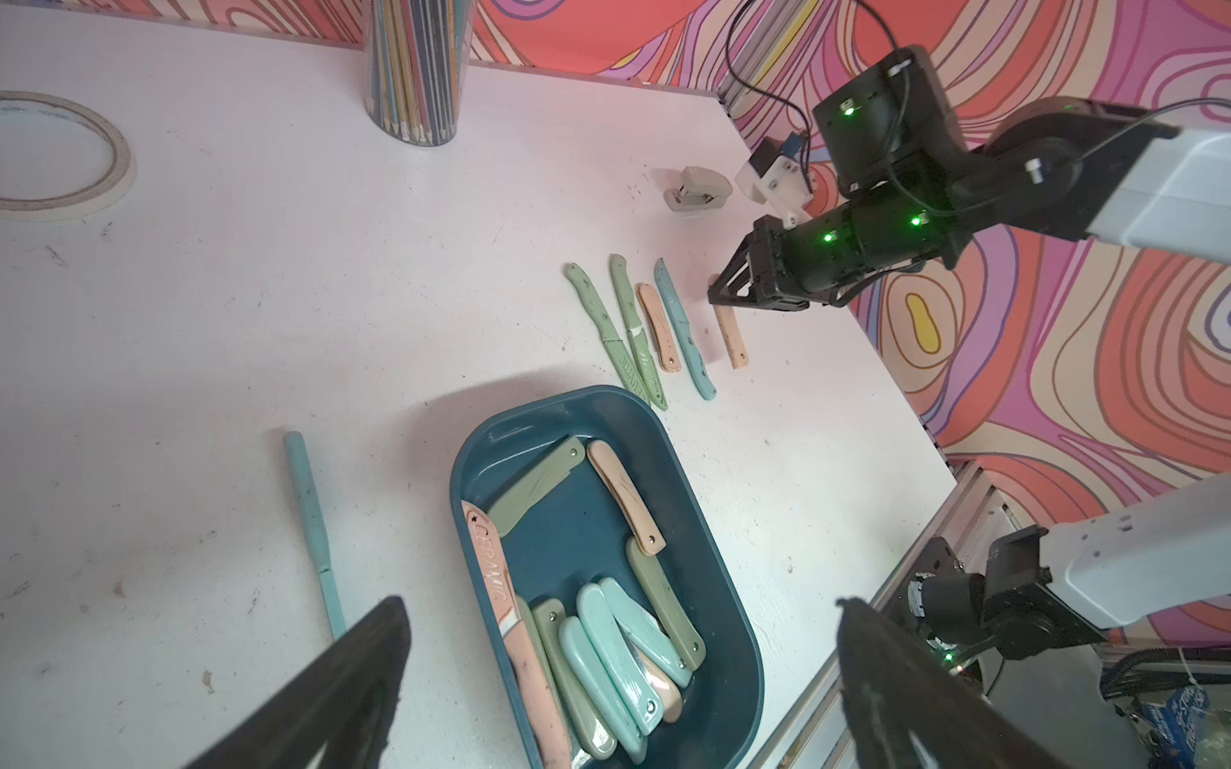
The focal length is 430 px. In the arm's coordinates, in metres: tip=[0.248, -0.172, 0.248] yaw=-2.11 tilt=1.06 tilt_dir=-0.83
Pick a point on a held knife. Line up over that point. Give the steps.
Held knife: pixel (732, 338)
Going straight down, the gripper lands at: (451, 636)
Error right in the picture ≈ 0.252 m
Error up in the picture ≈ 0.280 m
Picture right, in the arm's axes = (cos(yaw), sin(yaw)) = (cos(-2.11), sin(-2.11)) = (-0.513, -0.858)
Picture up, in the arm's axes = (-sin(yaw), cos(yaw)) = (0.858, -0.513)
Move = error right × picture right + error up × picture up = 0.252 × (-0.513, -0.858) + 0.280 × (0.858, -0.513) = (0.111, -0.360) m
Goal = tip + move = (0.248, -0.172) + (0.111, -0.360) = (0.359, -0.532) m
Distance to move = √(0.111² + (-0.360)²) = 0.377 m
Lined up before moving (within 0.02 m)? 0.377 ≥ 0.02, so no
